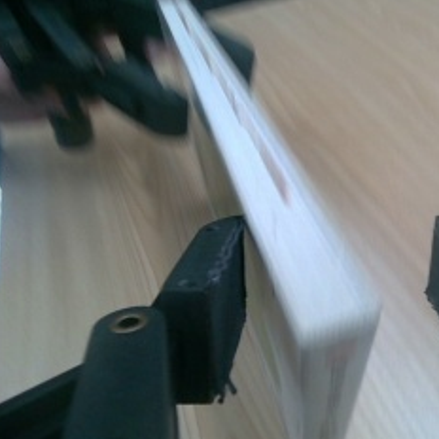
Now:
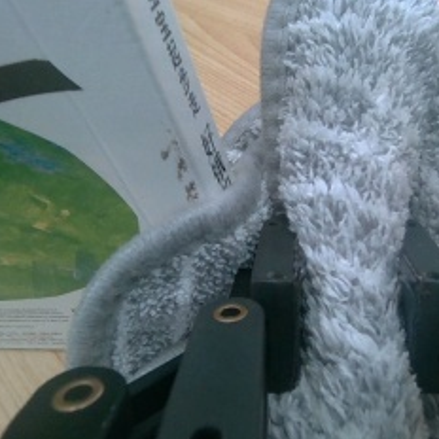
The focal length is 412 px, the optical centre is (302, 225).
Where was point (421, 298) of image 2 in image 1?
moved
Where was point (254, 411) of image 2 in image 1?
on the gripper
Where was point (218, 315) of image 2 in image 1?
on the gripper
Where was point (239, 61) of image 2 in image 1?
out of view
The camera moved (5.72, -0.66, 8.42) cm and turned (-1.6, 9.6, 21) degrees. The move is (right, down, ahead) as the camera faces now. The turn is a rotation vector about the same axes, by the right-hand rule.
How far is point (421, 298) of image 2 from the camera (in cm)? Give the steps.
In image 1: it moved, so can't triangulate
Depth by eye ≈ 7.3 cm
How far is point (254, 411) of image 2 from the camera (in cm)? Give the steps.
In image 1: it moves with the camera, so can't triangulate
Depth by eye ≈ 5.1 cm
